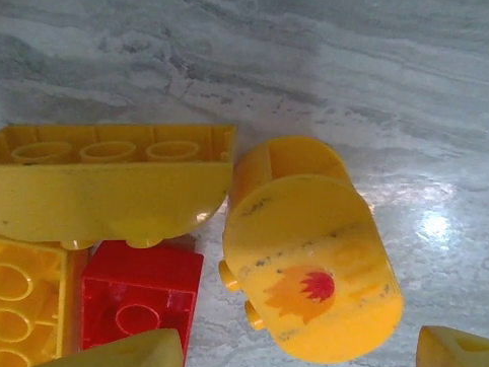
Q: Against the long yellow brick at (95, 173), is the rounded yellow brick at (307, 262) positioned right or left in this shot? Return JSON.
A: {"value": "right"}
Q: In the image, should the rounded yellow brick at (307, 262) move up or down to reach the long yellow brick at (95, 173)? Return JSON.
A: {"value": "up"}
